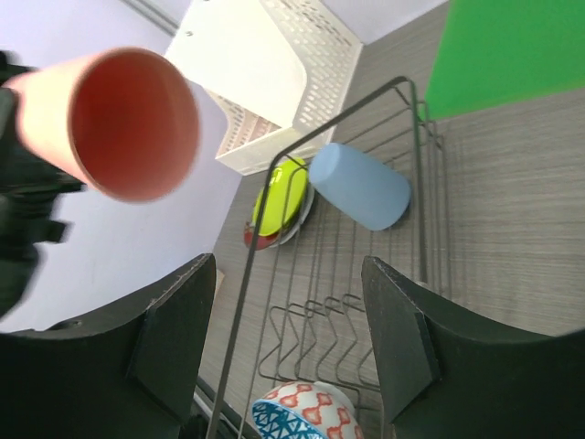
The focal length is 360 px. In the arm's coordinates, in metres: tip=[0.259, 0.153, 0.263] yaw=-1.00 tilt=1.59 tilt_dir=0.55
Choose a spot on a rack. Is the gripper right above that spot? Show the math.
Rack: at (315, 333)
Going straight down, the gripper lands at: (535, 384)
Gap right in the image ~ -0.234 m
Gap up in the image ~ 0.118 m
Image right, in the arm's axes = (cos(yaw), sin(yaw)) = (cos(-1.00), sin(-1.00)) = (0.540, -0.841)
Image up, in the arm's axes = (-sin(yaw), cos(yaw)) = (0.841, 0.540)
Move = gap right * image right + gap up * image up = -0.234 * (0.540, -0.841) + 0.118 * (0.841, 0.540) = (-0.027, 0.261) m
Target = tip + move = (0.259, 0.153) + (-0.027, 0.261) = (0.232, 0.414) m
Distance to move = sqrt((-0.027)**2 + 0.261**2) = 0.262 m
Lined up (within 0.02 m)? 0.262 >= 0.02, so no
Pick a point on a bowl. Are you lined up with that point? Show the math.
Bowl: at (299, 409)
Going straight down, the gripper lands at: (535, 384)
Gap right in the image ~ -0.144 m
Gap up in the image ~ -0.008 m
Image right, in the arm's axes = (cos(yaw), sin(yaw)) = (cos(-1.00), sin(-1.00)) = (0.540, -0.841)
Image up, in the arm's axes = (-sin(yaw), cos(yaw)) = (0.841, 0.540)
Move = gap right * image right + gap up * image up = -0.144 * (0.540, -0.841) + (-0.008) * (0.841, 0.540) = (-0.084, 0.117) m
Target = tip + move = (0.259, 0.153) + (-0.084, 0.117) = (0.175, 0.270) m
Distance to move = sqrt((-0.084)**2 + 0.117**2) = 0.144 m
Lined up (within 0.02 m)? 0.144 >= 0.02, so no
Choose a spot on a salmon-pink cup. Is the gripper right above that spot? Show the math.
Salmon-pink cup: at (108, 116)
Going straight down, the gripper lands at: (535, 384)
Gap right in the image ~ -0.080 m
Gap up in the image ~ 0.114 m
Image right, in the arm's axes = (cos(yaw), sin(yaw)) = (cos(-1.00), sin(-1.00)) = (0.540, -0.841)
Image up, in the arm's axes = (-sin(yaw), cos(yaw)) = (0.841, 0.540)
Move = gap right * image right + gap up * image up = -0.080 * (0.540, -0.841) + 0.114 * (0.841, 0.540) = (0.053, 0.129) m
Target = tip + move = (0.259, 0.153) + (0.053, 0.129) = (0.312, 0.282) m
Distance to move = sqrt(0.053**2 + 0.129**2) = 0.139 m
Lined up (within 0.02 m)? 0.139 >= 0.02, so no
